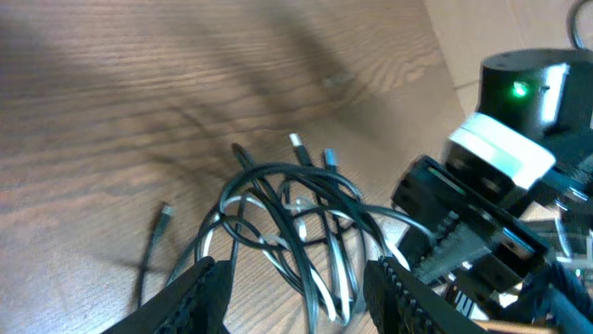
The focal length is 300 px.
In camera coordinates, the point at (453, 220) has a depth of 19.0 cm.
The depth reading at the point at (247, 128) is 33.2 cm.
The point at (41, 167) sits 20.7 cm from the camera.
